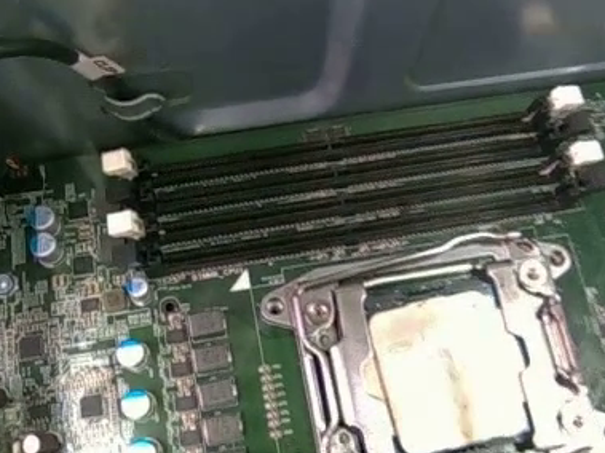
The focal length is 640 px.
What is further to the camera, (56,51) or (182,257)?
(182,257)

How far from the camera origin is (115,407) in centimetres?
18.7

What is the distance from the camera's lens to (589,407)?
0.19 m

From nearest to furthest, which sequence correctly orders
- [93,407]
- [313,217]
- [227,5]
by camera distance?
1. [227,5]
2. [93,407]
3. [313,217]

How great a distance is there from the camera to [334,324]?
0.638 ft

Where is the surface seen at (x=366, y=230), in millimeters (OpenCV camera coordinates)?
(21, 1, 209)

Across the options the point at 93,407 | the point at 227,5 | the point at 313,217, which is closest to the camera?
the point at 227,5

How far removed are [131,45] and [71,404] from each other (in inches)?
4.19

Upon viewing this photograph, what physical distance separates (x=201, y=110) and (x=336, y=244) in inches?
2.49

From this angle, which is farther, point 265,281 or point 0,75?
point 265,281

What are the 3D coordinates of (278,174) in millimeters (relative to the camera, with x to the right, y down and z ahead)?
(-8, -17, 213)

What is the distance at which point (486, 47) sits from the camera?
0.20 meters

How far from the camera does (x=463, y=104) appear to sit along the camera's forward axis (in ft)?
0.75

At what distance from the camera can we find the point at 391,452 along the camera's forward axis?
18.0 cm

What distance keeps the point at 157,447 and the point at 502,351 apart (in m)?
0.11

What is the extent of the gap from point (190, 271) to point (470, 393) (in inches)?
3.71

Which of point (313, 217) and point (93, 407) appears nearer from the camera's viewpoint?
point (93, 407)

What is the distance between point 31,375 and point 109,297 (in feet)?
0.11

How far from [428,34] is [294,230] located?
7.3 centimetres

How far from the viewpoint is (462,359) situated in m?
0.19

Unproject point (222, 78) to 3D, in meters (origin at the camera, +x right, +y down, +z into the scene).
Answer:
(-0.025, -0.046, 0.198)

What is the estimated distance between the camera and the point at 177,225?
20.4 cm

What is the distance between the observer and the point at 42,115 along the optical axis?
7.48 inches
